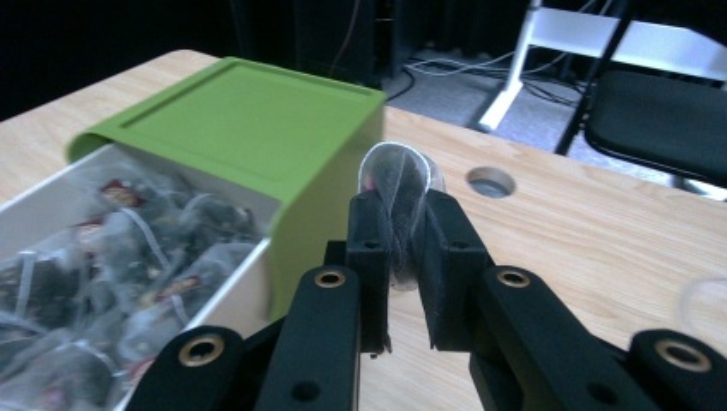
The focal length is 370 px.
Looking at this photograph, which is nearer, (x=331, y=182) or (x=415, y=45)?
(x=331, y=182)

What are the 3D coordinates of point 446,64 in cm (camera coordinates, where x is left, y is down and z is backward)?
(-46.3, -78.0, -203.0)

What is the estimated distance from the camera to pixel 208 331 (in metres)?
0.06

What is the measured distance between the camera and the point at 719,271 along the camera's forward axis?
30.4cm

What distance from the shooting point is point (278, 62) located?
5.255 feet

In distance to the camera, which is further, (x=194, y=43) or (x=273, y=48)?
(x=273, y=48)

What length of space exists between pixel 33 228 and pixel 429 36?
2.23 metres

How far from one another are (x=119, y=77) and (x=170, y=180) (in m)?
0.43

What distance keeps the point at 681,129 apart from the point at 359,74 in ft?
3.87

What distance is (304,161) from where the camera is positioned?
0.19 metres

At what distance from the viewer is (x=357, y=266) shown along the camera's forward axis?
0.256 feet

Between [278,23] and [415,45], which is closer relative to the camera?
[278,23]

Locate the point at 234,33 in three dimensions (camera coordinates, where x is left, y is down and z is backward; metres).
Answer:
(0.489, -0.662, -1.413)

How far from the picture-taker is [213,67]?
10.85 inches

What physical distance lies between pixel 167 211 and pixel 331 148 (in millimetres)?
101

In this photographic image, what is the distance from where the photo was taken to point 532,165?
1.321 feet

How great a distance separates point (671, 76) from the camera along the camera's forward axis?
1.54 meters

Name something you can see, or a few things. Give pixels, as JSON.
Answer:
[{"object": "single tea bag", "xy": [396, 184]}]
